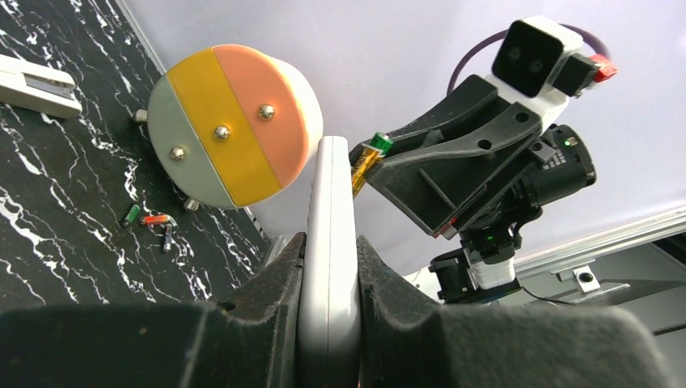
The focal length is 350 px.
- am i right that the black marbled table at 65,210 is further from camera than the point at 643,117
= Nope.
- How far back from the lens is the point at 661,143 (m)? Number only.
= 0.708
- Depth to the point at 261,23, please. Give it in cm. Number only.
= 67.6
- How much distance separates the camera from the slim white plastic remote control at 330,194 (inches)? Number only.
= 5.3
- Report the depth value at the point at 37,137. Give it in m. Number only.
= 0.384
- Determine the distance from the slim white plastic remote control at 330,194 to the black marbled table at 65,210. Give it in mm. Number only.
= 389
